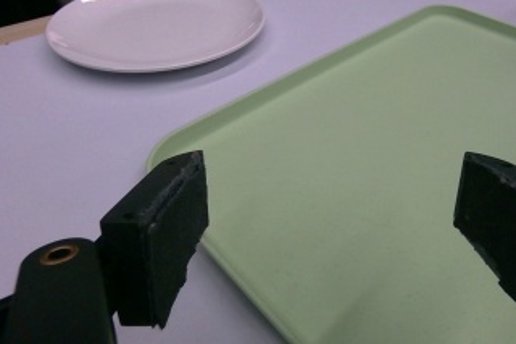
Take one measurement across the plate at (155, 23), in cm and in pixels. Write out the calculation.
Real span ≈ 20.2 cm
Opposite edges: (47, 25), (263, 25)
Apparent span = 263 - 47 = 216 px
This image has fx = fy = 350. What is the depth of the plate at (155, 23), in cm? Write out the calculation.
Depth = focal length × real span / apparent span = 350 × 20.2 / 216 = 32.7 cm
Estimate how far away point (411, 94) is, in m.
0.287
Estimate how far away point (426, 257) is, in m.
0.183
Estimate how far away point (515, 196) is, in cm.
7.7
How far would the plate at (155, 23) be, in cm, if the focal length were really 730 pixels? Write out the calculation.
Depth = focal length × real span / apparent span = 730 × 20.2 / 216 = 68.3 cm
